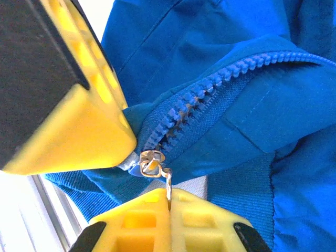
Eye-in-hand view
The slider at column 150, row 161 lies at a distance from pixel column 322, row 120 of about 0.082 meters.
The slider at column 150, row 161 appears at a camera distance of 0.089 meters.
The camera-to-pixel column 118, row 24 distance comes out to 0.156 meters.
